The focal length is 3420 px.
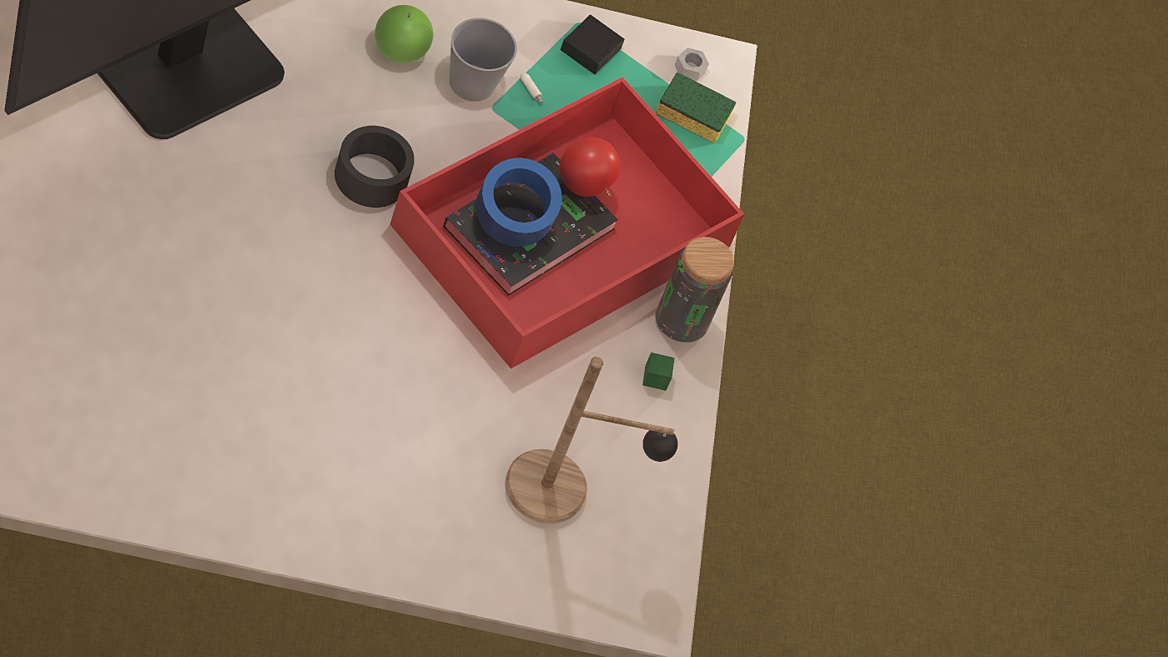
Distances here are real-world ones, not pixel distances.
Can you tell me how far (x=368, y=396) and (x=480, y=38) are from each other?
576 mm

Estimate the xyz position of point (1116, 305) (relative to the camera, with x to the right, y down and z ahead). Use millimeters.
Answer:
(878, -38, 5632)

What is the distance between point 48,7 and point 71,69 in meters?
0.166

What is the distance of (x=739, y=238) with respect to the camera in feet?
18.159

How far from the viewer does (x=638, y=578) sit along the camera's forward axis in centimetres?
423.5

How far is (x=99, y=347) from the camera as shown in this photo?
13.936 ft

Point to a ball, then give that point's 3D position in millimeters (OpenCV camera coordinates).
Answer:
[659, 445], at (91, 142, 4127)

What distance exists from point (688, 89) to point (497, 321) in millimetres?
510

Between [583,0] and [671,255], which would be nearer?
[671,255]

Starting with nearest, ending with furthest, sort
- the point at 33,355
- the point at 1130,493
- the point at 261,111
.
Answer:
the point at 33,355 → the point at 261,111 → the point at 1130,493

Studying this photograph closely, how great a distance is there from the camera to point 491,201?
14.459 feet

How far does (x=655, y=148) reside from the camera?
4582 millimetres

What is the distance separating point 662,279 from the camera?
4482 millimetres

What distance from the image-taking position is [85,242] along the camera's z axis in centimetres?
433.0

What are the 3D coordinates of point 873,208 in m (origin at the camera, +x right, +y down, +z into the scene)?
(0.477, -0.197, 5.632)

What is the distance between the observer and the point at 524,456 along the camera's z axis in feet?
14.044

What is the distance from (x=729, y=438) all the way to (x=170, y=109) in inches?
48.48
